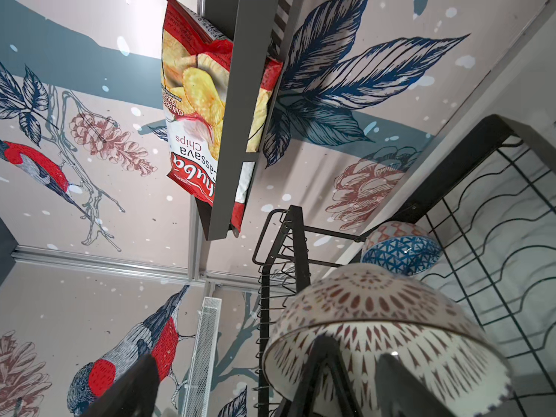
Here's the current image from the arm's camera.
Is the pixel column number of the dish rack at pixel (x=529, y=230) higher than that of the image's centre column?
Yes
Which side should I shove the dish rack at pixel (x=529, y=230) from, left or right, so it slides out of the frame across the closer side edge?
Left
